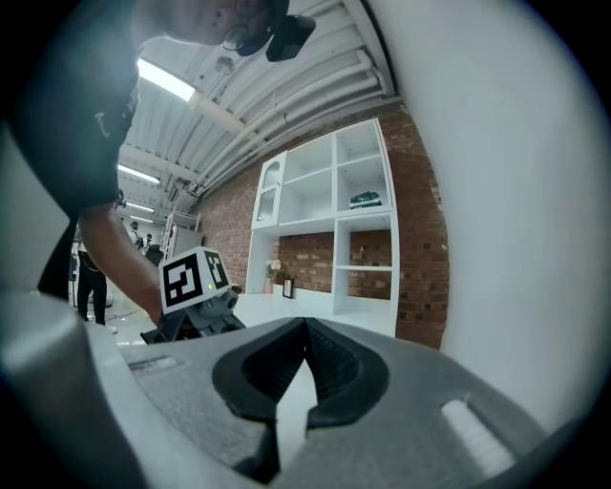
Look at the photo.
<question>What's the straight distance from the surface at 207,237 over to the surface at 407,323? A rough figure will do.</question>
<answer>Just about 3.29 m.</answer>
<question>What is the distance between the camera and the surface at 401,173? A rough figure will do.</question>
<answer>Around 0.91 m.</answer>
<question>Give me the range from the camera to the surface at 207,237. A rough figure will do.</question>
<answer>About 2.62 m.</answer>
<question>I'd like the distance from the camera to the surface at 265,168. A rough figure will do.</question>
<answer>Depth: 1.26 m.</answer>
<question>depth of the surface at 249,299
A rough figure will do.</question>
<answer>Its depth is about 0.96 m.</answer>
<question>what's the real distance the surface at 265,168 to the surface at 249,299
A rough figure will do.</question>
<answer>roughly 1.15 m</answer>
